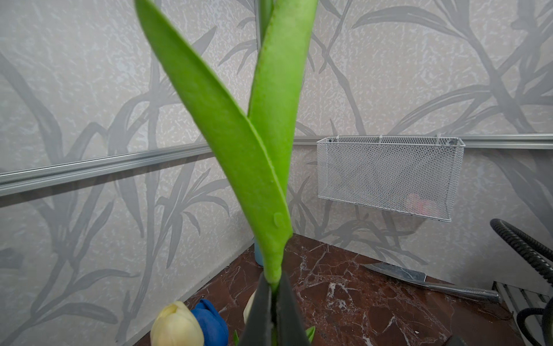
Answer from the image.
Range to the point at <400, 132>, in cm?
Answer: The camera is 58.1 cm from the point at <400, 132>.
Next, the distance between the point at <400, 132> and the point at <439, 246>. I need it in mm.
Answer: Around 346 mm, point to point.
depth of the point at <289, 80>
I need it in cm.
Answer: It's 6.6 cm away.
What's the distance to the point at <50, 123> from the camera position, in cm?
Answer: 34.3 cm.
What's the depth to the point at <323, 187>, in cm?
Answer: Roughly 66.1 cm.
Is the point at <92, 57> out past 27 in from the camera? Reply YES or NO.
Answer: NO
